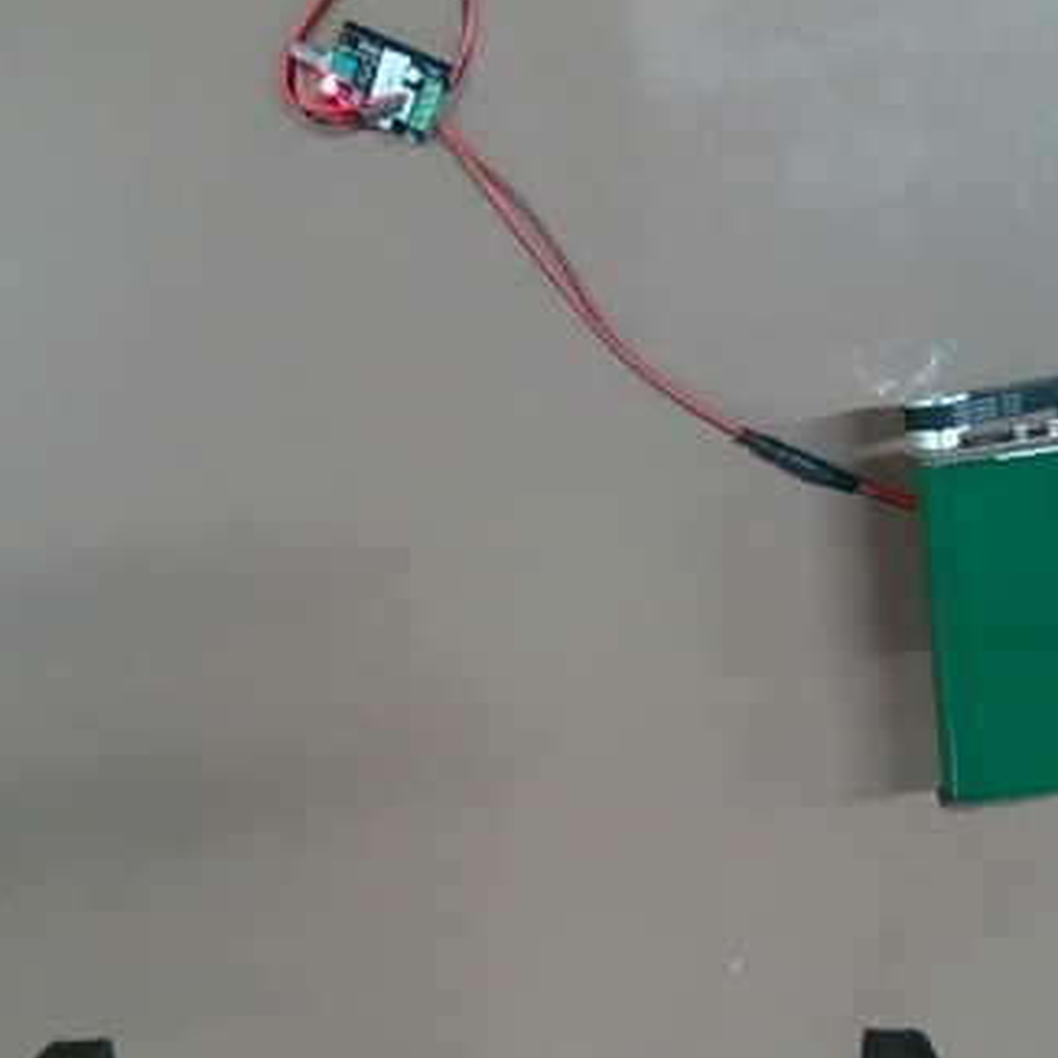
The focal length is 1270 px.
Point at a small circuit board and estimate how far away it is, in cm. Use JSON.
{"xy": [395, 83], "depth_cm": 53.0}
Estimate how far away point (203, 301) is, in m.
0.557
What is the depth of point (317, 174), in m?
0.546
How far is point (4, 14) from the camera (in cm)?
52.8
